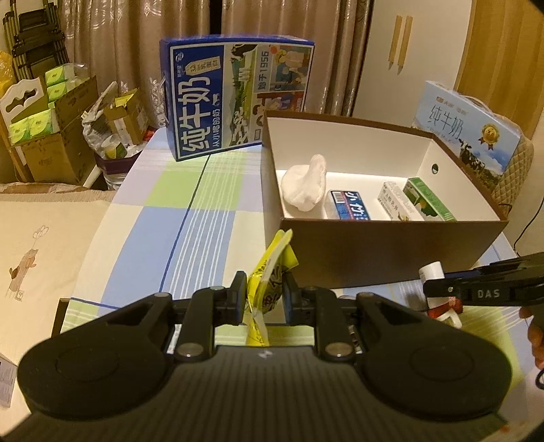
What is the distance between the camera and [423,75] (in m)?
0.633

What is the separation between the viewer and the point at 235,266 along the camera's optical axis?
30.8 cm

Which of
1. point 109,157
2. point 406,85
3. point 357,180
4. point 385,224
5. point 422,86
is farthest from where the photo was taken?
point 109,157

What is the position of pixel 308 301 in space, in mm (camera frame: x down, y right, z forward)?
(36, 18, 102)

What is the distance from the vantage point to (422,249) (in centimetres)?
24.8

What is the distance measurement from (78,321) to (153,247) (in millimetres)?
144

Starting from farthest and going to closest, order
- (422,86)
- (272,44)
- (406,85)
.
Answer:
(406,85) > (422,86) > (272,44)

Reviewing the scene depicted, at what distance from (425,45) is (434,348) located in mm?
937

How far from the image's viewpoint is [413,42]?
64.0cm

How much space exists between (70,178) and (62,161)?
86 millimetres

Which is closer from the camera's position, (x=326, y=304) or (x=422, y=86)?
(x=326, y=304)

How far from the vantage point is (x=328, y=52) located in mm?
1105

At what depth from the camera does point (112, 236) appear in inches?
12.47

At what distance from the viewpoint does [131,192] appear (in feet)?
1.267

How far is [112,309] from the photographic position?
24.2cm

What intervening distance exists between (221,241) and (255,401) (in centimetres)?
29.5

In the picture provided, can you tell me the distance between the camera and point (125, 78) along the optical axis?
3.937ft

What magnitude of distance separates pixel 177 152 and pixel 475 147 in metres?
0.647

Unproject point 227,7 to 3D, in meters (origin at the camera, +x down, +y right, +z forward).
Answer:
(-1.071, -0.195, 0.968)

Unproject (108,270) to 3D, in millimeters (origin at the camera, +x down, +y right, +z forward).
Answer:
(71, -203, 279)

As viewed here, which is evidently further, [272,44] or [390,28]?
[390,28]

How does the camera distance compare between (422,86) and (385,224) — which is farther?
(422,86)

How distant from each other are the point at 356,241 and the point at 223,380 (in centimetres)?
20.3
